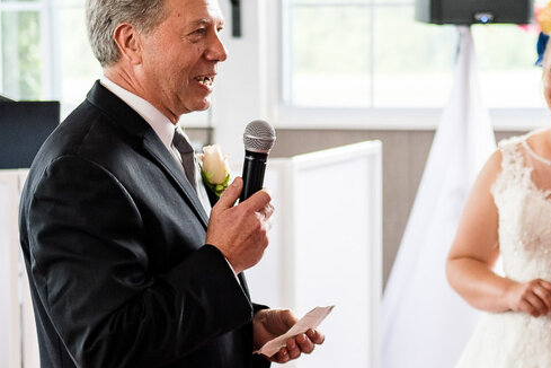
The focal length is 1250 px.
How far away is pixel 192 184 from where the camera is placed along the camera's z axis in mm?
2091

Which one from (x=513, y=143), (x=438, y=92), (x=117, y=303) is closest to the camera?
(x=117, y=303)

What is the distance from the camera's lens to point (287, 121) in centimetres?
533

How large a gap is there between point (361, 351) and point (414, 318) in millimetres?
308

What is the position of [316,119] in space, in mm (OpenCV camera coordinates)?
(173, -275, 5316)

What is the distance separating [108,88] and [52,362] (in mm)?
436

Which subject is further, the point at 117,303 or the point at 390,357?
the point at 390,357

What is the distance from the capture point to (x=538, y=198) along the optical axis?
3.11 meters

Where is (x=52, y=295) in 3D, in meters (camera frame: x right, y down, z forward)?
(-0.32, 0.16, 1.78)

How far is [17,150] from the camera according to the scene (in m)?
3.61

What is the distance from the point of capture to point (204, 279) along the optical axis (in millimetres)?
1794

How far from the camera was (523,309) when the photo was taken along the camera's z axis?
9.88 ft

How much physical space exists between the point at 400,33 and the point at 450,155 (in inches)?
41.9

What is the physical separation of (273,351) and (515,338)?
3.88 feet

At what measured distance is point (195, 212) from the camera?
1986 mm

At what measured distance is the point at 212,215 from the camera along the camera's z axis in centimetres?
189

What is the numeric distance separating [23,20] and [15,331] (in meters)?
2.73

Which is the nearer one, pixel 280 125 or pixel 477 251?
pixel 477 251

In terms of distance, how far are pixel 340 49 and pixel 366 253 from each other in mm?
1378

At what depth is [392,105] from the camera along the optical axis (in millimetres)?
5342

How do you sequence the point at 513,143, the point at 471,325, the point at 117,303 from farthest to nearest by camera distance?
the point at 471,325
the point at 513,143
the point at 117,303

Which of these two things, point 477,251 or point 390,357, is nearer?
point 477,251

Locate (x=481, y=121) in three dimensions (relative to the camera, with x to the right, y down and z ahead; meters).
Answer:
(0.73, -0.22, 4.44)
